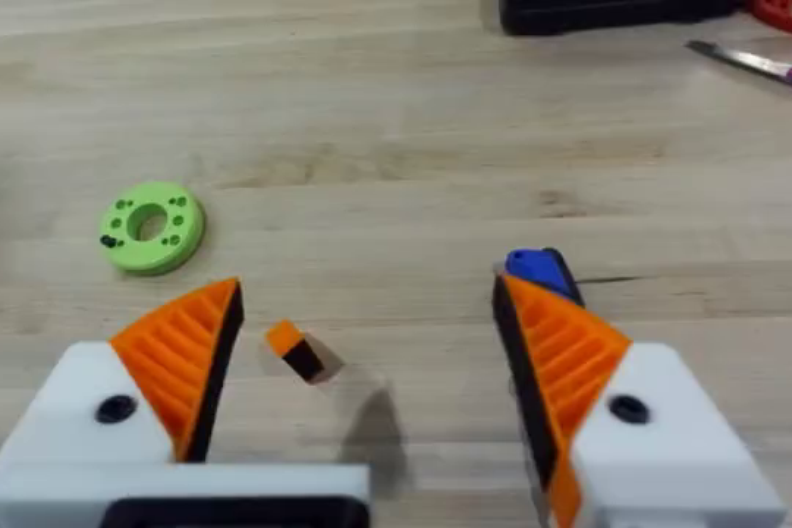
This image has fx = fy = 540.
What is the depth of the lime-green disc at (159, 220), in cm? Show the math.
Physical size ≈ 8.8 cm
Opposite edges: (115, 265), (188, 192)
Size in pixels = √((188 − 115)² + (265 − 192)²) = 103 px
Depth = focal length × physical size ÷ size in pixels = 540 × 8.8 ÷ 103 = 46.1 cm
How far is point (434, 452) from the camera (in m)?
0.387
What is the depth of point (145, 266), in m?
0.455
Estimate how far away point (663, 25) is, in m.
0.522
